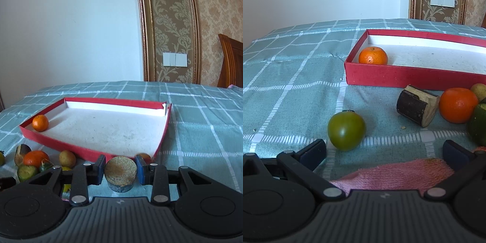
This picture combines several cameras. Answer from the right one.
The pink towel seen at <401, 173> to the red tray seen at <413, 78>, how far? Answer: 5.3 inches.
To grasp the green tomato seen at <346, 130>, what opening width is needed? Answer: 1.3 inches.
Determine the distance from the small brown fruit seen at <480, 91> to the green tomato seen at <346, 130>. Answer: 6.5 inches.
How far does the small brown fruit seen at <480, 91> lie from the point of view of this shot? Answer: 7.8 inches.
